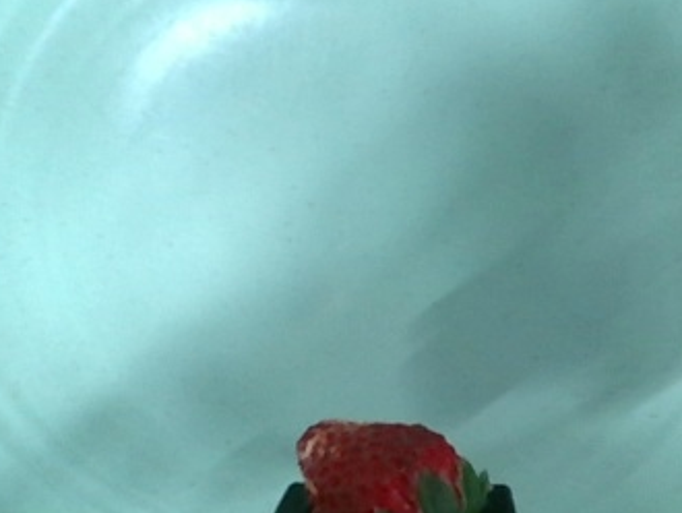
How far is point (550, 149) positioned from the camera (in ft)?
0.502

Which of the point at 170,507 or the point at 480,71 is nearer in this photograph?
the point at 480,71

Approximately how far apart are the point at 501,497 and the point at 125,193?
0.093 m

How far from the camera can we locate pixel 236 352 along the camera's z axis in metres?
0.172

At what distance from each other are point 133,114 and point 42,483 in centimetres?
7.9

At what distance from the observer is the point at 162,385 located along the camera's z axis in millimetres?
175

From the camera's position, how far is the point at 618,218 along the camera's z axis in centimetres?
15.6

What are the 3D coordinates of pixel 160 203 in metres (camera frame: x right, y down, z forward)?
(-0.035, -0.010, 0.162)

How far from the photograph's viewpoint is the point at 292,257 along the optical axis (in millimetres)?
164

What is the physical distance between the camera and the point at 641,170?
15.2 centimetres

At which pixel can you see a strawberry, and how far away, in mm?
(381,497), 137 mm

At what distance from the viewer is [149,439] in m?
0.179

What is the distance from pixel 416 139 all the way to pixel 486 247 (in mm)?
26

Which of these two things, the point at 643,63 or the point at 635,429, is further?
the point at 635,429

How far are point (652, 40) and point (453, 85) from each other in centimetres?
3.8

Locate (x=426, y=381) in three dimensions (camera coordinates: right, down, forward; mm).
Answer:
(19, 27, 172)

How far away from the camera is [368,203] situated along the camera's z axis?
159 mm

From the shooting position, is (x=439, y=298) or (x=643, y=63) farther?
(x=439, y=298)
